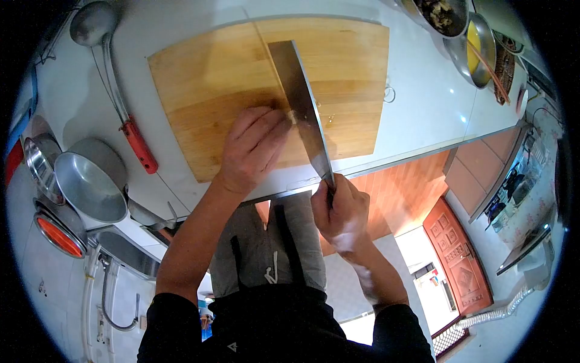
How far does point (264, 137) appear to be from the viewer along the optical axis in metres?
0.22

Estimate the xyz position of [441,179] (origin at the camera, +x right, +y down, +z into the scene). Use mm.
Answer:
(1868, -25, 1694)

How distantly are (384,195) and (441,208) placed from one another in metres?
1.22

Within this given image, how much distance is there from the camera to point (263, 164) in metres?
0.22

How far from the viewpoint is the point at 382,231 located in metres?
2.29

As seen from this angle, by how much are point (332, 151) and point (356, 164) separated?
0.08 meters

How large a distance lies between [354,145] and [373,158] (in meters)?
0.08

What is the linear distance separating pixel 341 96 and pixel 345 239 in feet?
0.67

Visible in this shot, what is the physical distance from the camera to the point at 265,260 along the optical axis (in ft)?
1.54

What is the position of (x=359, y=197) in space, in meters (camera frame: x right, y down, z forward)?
(0.095, 0.021, 0.231)

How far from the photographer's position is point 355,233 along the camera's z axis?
9.44 inches

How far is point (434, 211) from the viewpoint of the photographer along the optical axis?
2.16 metres

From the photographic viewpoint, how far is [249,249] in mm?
487

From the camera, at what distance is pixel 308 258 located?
1.699 feet

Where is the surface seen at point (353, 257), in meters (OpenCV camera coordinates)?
(0.104, 0.120, 0.263)

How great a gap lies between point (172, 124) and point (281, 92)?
0.543 ft

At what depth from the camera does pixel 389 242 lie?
2.20 m

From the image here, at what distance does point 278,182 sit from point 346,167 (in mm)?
141
